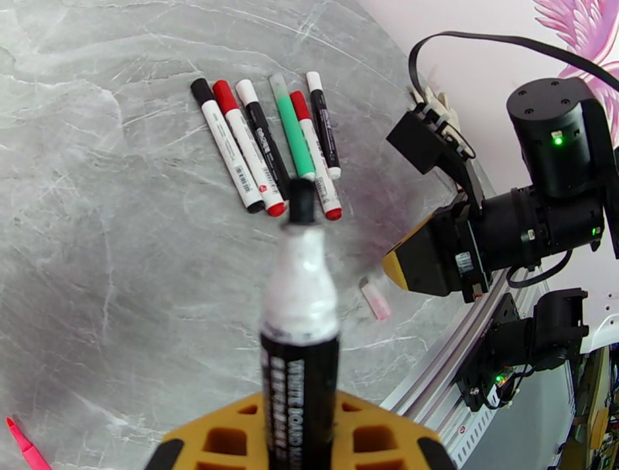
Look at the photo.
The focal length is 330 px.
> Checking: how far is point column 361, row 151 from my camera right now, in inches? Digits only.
14.1
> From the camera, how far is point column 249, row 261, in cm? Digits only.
25.5
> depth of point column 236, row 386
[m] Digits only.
0.219
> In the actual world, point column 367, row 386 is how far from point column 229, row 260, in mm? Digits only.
165
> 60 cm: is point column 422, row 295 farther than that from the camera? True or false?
False.
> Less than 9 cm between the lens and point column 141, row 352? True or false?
False.
